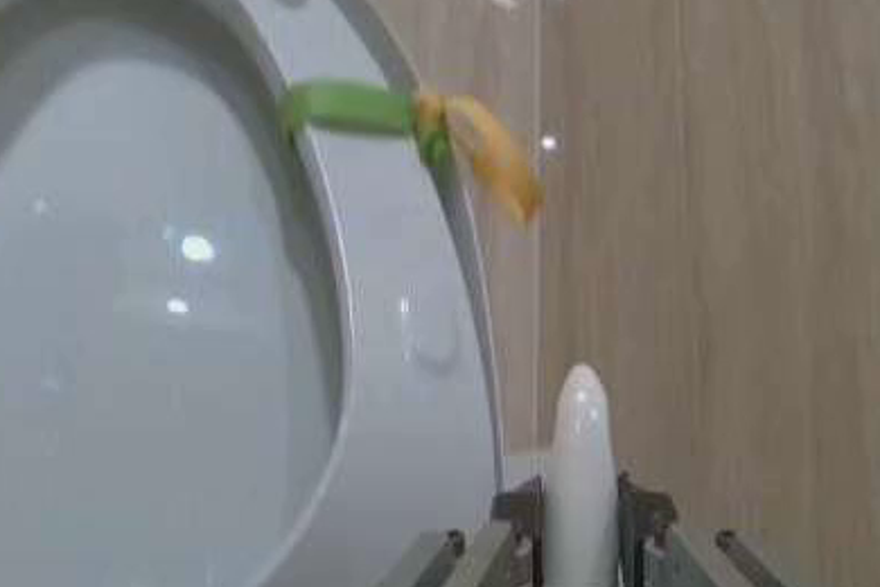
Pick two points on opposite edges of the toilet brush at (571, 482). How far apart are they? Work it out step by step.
True span: about 1.9 cm
Edges: (544, 482), (617, 482)
Apparent span = 617 - 544 = 73 px
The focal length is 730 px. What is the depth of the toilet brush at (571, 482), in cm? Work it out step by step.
Distance = focal length * true span / apparent span = 730 * 1.9 / 73 = 19.0 cm
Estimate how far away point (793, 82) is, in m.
0.664
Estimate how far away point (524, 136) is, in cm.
97.5
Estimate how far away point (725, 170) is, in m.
0.717
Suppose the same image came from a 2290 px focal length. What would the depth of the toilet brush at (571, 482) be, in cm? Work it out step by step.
Distance = focal length * true span / apparent span = 2290 * 1.9 / 73 = 59.6 cm
